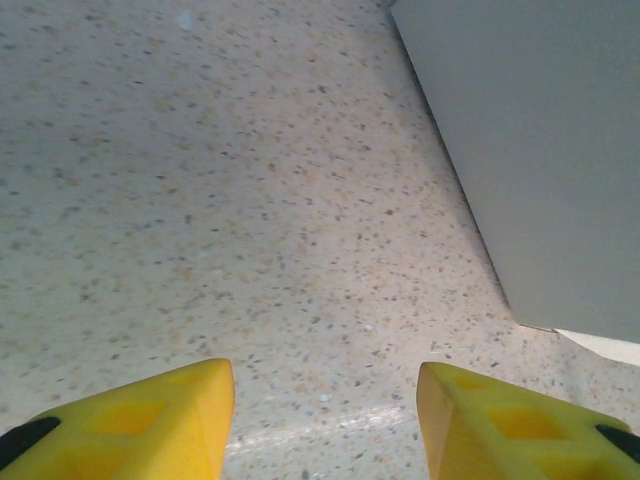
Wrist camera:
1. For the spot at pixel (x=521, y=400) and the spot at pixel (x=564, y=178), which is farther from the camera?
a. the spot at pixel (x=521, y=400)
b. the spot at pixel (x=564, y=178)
b.
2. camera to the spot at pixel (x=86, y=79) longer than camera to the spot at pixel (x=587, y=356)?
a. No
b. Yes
a.
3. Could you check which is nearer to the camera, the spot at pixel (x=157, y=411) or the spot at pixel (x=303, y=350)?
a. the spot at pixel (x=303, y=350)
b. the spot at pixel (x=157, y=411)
b.
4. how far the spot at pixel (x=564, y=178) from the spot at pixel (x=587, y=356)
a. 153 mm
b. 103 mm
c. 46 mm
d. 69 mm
a.
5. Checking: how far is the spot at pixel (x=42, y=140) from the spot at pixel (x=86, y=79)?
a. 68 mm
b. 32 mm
b.
